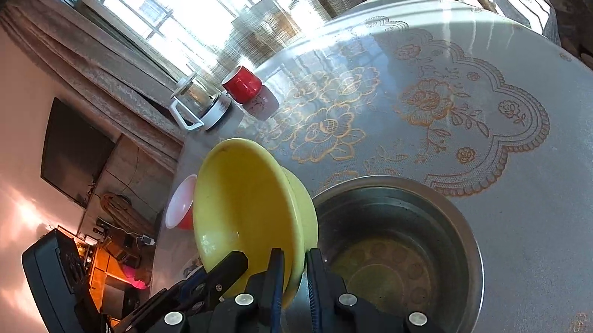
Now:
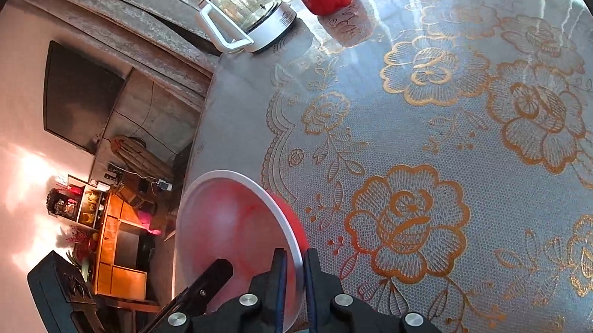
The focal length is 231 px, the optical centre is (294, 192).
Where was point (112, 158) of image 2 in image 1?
[101, 213]
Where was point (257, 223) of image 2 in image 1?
[190, 213]
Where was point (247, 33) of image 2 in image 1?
[200, 118]
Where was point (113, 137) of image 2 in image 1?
[103, 194]
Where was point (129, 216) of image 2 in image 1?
[115, 270]
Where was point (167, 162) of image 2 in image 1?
[150, 220]
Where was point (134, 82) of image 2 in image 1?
[123, 146]
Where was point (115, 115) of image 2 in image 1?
[105, 173]
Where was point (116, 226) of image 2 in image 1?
[103, 278]
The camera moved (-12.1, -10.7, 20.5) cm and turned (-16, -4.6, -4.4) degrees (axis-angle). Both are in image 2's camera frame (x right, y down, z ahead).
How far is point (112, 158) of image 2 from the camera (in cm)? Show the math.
In image 1: (101, 213)
Lens distortion: too large to triangulate
Estimated depth ≈ 148.9 cm
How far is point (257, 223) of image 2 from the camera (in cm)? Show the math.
In image 1: (190, 213)
Lens distortion: too large to triangulate
Estimated depth ≈ 17.8 cm
